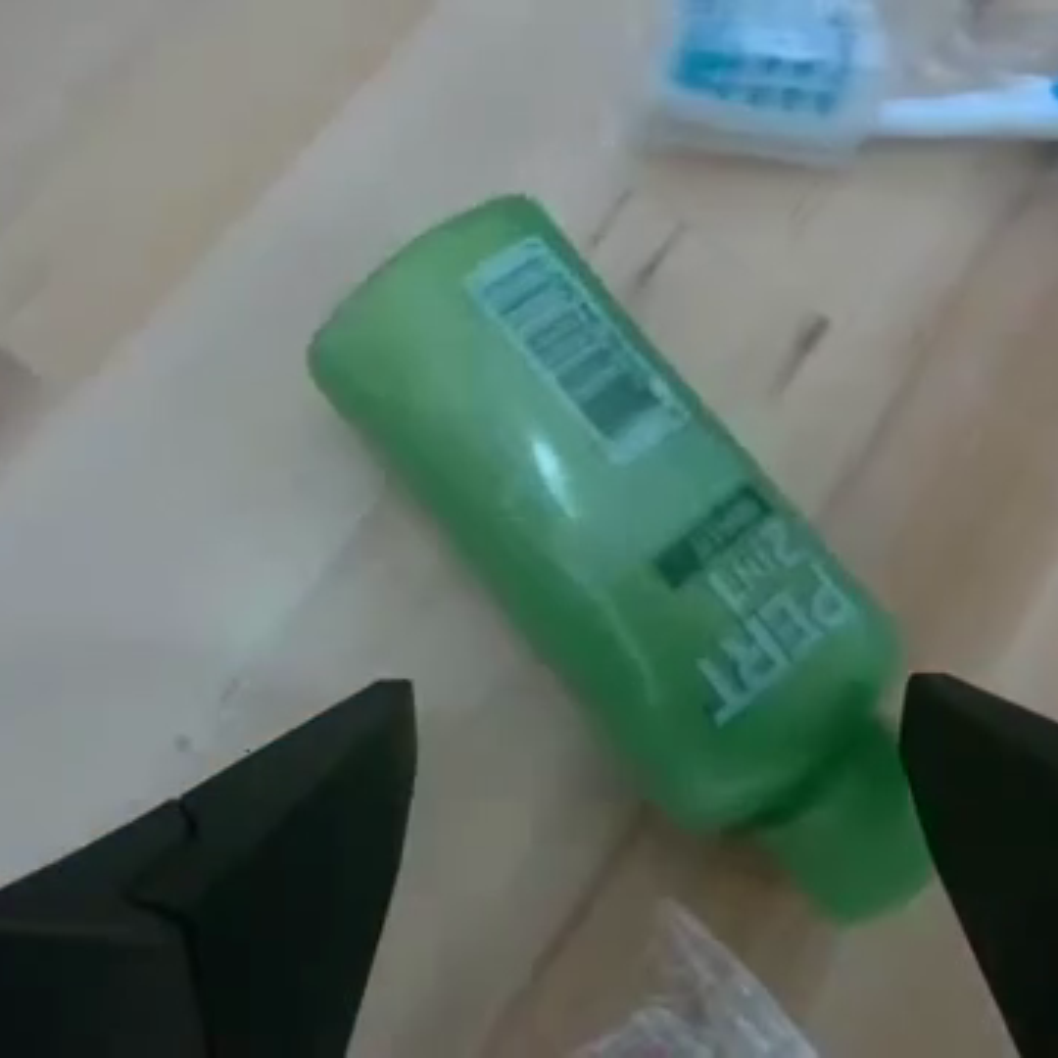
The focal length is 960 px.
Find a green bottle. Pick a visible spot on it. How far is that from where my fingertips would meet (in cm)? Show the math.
Where the fingertips would meet: pixel (673, 706), depth ≈ 11.0 cm
Green bottle: pixel (659, 571), depth ≈ 10.9 cm
Forward = object depth - fingertip depth = 10.9 - 11.0 = -0.1 cm
Right of the fingertips ≈ -0.2 cm
Down from the fingertips ≈ -1.5 cm
Distance = √(forward² + right² + down²) = √((-0.1)² + (-0.2)² + (-1.5)²) = 1.5 cm
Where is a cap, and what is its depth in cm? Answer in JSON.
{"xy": [850, 839], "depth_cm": 11.6}
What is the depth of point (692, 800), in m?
0.109
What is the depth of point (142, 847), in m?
0.066
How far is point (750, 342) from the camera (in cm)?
14.6
